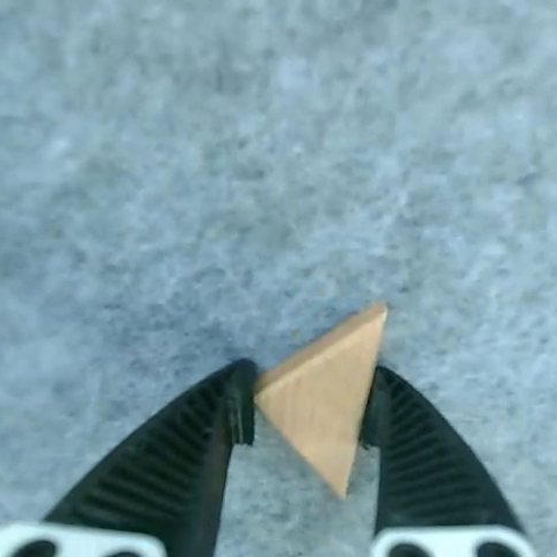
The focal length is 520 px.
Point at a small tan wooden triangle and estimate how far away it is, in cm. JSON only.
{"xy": [312, 397], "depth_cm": 10.4}
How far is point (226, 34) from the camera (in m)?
0.08
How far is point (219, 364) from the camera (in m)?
0.11
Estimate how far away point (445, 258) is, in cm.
9.6
